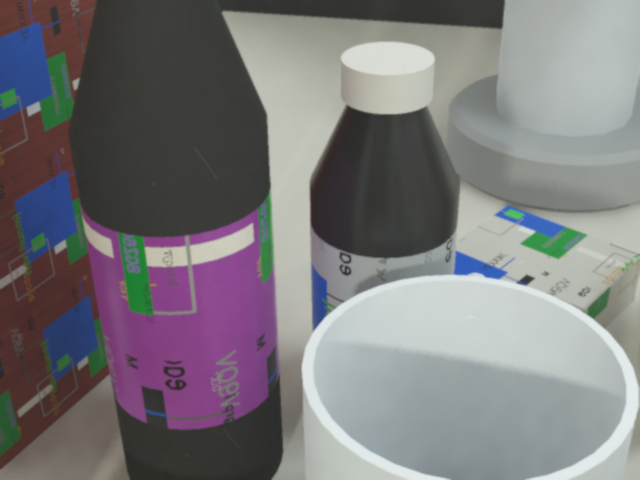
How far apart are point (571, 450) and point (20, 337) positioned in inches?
7.76

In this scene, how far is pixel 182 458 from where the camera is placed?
0.310 metres

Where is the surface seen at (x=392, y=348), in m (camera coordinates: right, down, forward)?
(0.023, 0.035, 0.294)

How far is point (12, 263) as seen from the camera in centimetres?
32.0

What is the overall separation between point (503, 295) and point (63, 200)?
0.164 m

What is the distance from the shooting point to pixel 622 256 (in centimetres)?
41.4

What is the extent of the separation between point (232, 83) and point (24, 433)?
17.3cm

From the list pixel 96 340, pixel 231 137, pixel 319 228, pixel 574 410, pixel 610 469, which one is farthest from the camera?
pixel 96 340

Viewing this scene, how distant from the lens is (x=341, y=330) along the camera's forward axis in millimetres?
273

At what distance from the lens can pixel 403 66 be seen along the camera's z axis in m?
0.285

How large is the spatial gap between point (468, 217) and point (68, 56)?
0.825 ft

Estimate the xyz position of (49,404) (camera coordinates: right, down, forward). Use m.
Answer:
(-0.106, 0.065, 0.357)

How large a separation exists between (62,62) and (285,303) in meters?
0.164

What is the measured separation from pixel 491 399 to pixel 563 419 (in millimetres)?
27

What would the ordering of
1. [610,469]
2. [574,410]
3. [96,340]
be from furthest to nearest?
[96,340]
[574,410]
[610,469]

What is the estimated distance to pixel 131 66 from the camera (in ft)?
0.807

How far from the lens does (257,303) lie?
29.2 cm

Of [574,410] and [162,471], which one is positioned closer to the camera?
[574,410]

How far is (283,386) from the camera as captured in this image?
38.1 cm

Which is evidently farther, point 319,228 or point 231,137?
point 319,228

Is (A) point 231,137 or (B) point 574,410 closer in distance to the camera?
(A) point 231,137

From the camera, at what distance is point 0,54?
292 millimetres

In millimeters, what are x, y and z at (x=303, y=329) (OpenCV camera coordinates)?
(-8, 41, 414)
